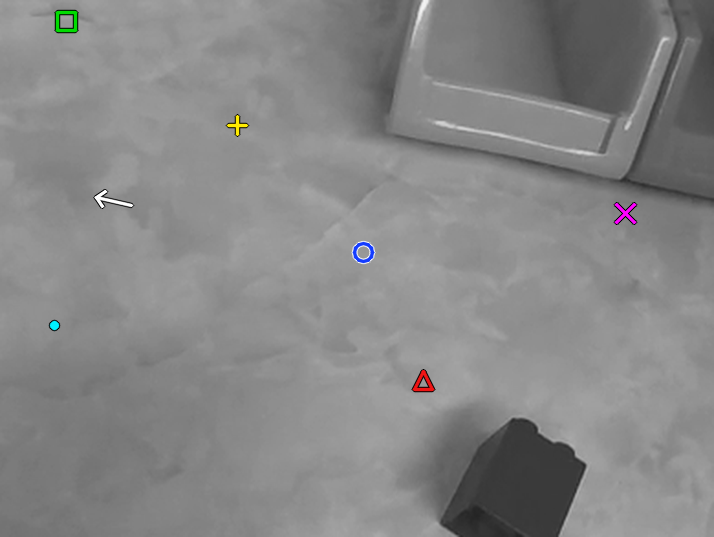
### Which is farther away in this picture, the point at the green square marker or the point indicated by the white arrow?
point at the green square marker

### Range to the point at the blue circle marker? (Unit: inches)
12.8

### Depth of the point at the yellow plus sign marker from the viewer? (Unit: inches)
13.7

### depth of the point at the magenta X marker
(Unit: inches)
15.1

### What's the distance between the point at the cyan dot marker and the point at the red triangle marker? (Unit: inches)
5.8

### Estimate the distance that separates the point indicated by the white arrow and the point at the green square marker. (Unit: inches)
4.3

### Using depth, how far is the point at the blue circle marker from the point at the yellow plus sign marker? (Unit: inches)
3.5

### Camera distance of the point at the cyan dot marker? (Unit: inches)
10.6

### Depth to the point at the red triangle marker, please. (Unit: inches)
11.7

